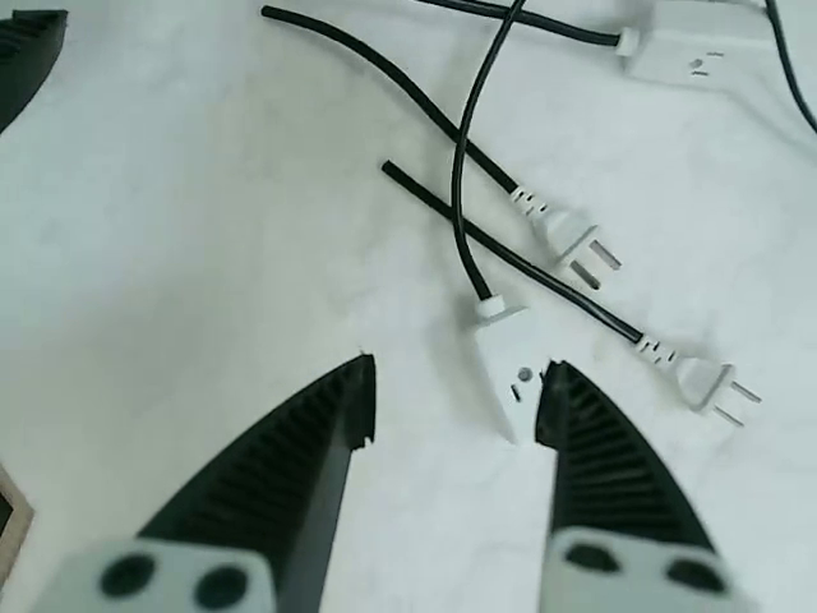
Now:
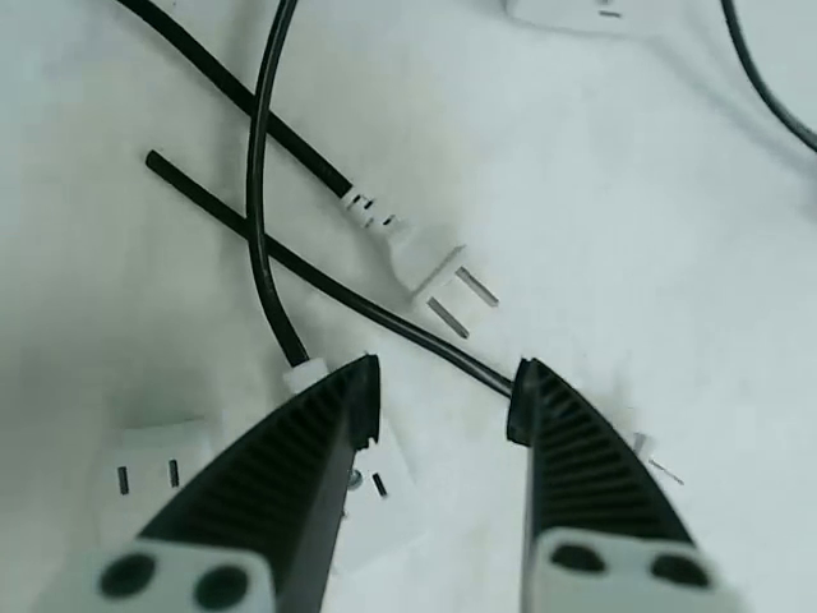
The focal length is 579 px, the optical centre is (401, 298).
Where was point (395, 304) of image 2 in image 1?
[547, 264]
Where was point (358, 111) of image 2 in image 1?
[523, 137]
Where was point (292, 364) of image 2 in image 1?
[481, 299]
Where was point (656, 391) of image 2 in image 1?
[739, 338]
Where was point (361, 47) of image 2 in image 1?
[526, 96]
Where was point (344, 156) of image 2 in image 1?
[513, 166]
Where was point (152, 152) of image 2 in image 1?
[388, 162]
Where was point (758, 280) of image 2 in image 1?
out of view
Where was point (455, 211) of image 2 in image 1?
[588, 204]
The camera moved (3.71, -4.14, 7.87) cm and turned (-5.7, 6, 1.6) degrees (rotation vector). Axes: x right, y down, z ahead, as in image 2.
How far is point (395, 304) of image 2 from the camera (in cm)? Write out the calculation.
In image 1: (547, 264)
Lens distortion: small
Corrected for the turn = (547, 264) rotated by (5.7, -6, -1.6) degrees = (483, 204)
Shift in y = 204 - 304 = -100 px
Pixels from centre = 204 - 298 = -94 px
Depth = (focal length * move down - pixels from centre * move ahead) / shift = (579 * (-4.14) - (-94) * 7.87) / (-100) = (-2397.06 - (-739.78)) / (-100) = -1657.28 / (-100) = 16.6 cm
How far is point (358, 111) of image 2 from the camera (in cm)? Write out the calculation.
In image 1: (523, 137)
Lens distortion: small
Corrected for the turn = (523, 137) rotated by (5.7, -6, -1.6) degrees = (458, 74)
Shift in x = 458 - 358 = 100 px
Pixels from centre = 458 - 401 = 57 px
Depth = (focal length * move right - pixels from centre * move ahead) / shift = (579 * 3.71 - 57 * 7.87) / 100 = (2148.09 - 448.59) / 100 = 1699.5 / 100 = 17.0 cm
